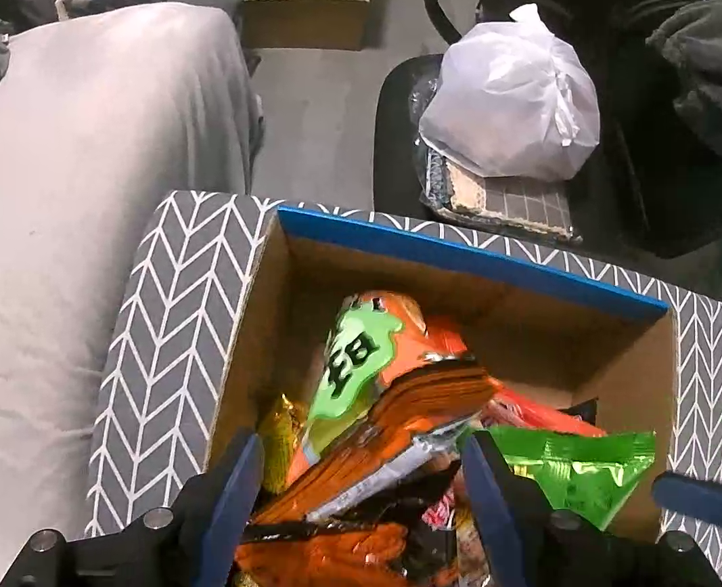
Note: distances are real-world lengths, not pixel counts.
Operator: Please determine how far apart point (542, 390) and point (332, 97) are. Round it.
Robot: Around 48 in.
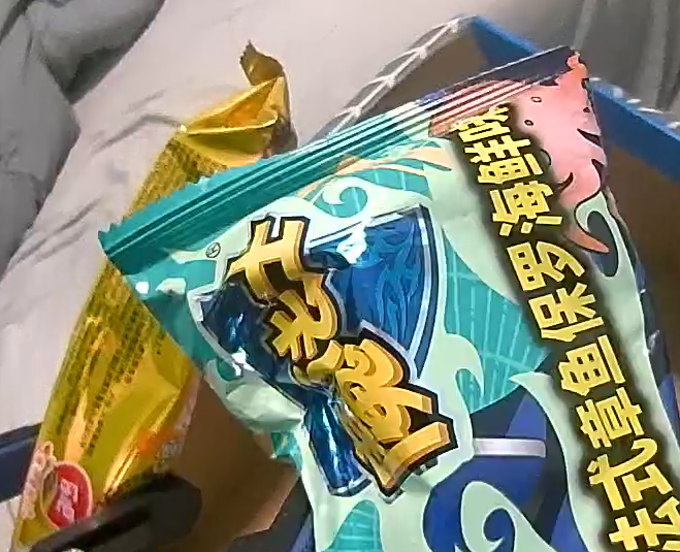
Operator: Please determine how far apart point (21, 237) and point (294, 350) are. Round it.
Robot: Around 44 in.
